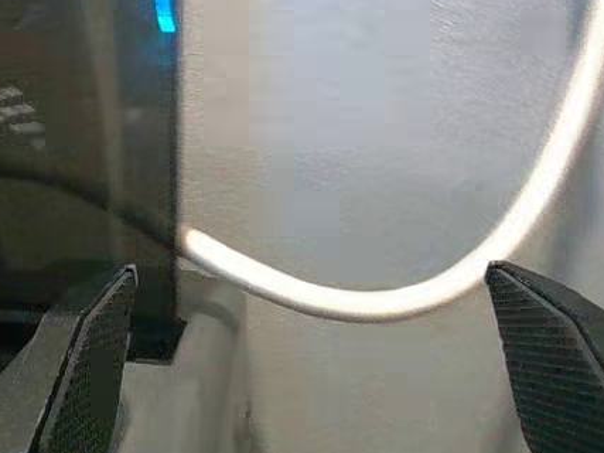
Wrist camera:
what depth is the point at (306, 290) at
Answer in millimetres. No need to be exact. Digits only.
300
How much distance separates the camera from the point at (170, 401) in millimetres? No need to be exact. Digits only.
263
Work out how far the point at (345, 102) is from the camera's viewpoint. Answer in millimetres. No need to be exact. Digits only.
439
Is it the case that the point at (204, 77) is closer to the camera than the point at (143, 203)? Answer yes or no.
No.
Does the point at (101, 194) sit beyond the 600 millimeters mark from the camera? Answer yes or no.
No.
